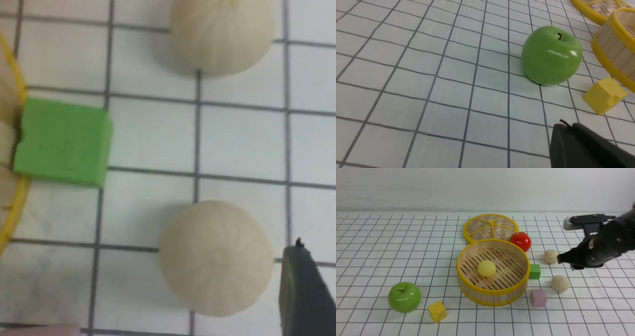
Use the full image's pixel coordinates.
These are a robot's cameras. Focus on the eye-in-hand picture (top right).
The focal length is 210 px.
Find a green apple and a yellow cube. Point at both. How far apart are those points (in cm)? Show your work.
Green apple: at (550, 55), depth ≈ 26.3 cm
Yellow cube: at (604, 95), depth ≈ 28.6 cm
Gap across the image ≈ 9.4 cm
Depth gap = 28.6 − 26.3 = 2.3 cm
Distance = √(gap across the image² + depth gap²) = √(9.4² + 2.3²) = 9.7 cm
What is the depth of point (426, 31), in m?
0.321
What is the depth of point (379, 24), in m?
0.301
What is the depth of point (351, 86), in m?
0.225
